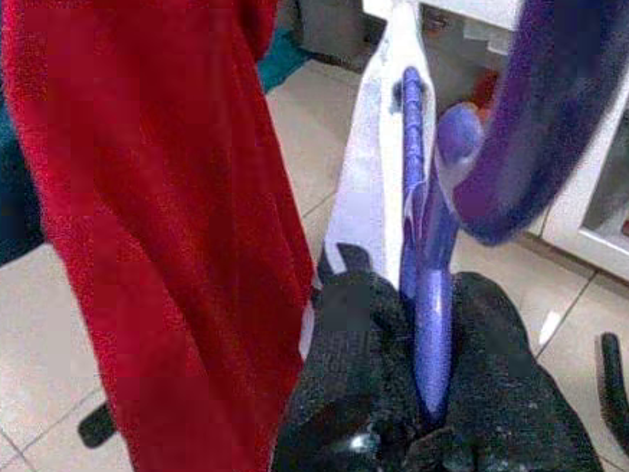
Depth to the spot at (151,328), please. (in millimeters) about 284mm
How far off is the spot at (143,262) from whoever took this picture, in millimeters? about 281mm
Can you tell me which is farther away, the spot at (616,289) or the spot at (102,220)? the spot at (616,289)
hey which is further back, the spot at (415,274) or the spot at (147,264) the spot at (147,264)
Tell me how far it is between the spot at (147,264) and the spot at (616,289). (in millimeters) about 983mm
